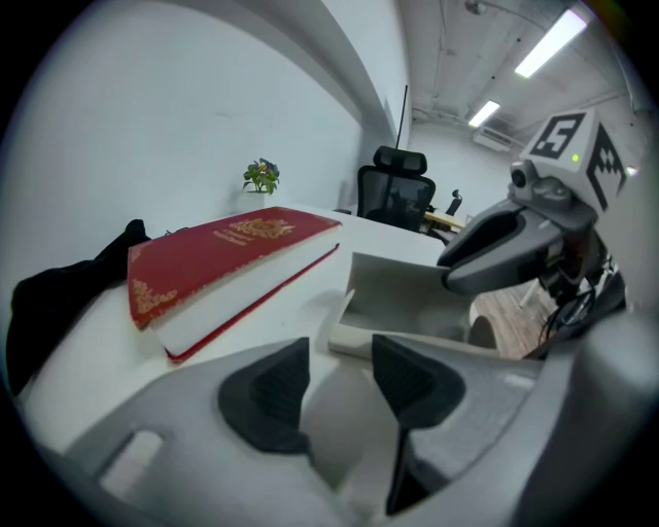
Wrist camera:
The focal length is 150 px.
Distance from camera to the surface at (x=379, y=197): does it exceed 24 in? Return JSON. -> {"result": true}
What is the range offset of the case @ (x=411, y=292) behind the surface at (x=363, y=382)? I need it in inches. Return JSON. -> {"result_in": 1.8}
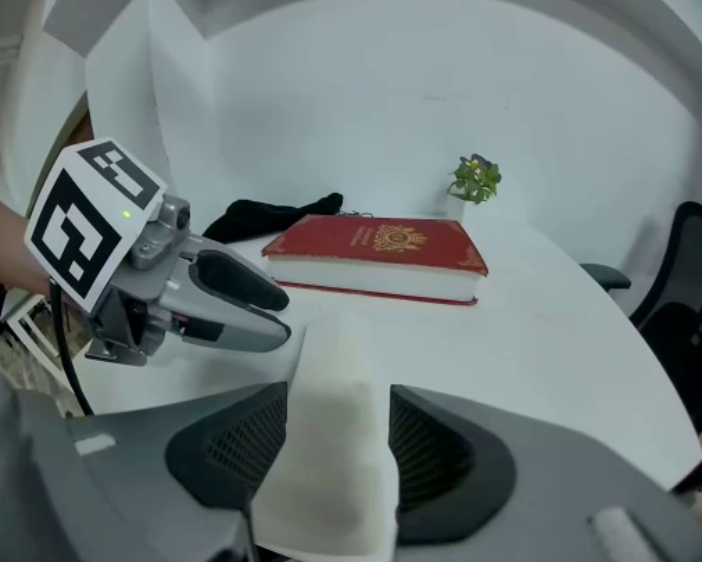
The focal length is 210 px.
Distance from camera to the surface at (x=473, y=332): does it exceed 6 in? Return JSON. -> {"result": true}
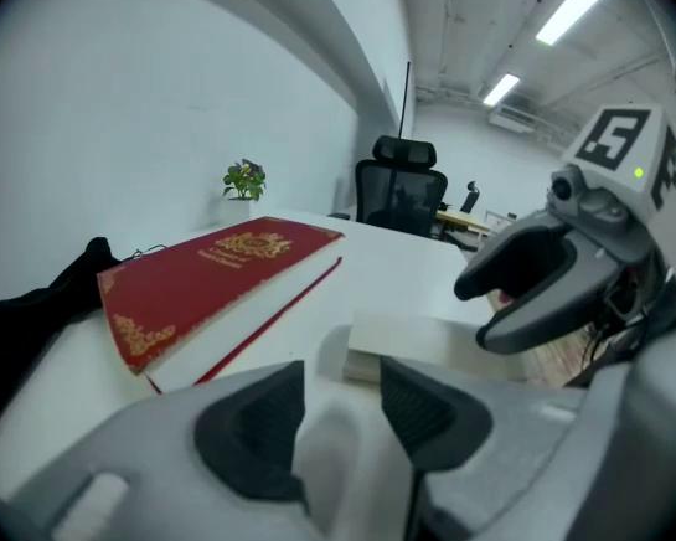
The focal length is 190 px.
Distance from camera to the surface at (x=311, y=371): does it exceed 9.8 in? Return JSON. -> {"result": false}
